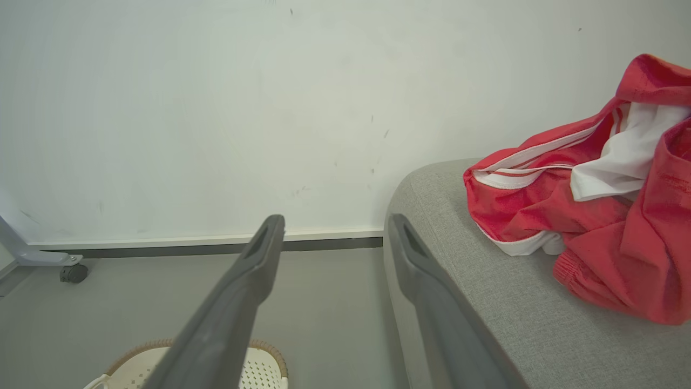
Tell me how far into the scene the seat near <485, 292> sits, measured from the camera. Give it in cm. About 25.7 cm.
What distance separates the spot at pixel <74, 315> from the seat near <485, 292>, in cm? Estimated: 94.5 cm.
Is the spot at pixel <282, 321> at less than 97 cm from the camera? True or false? True
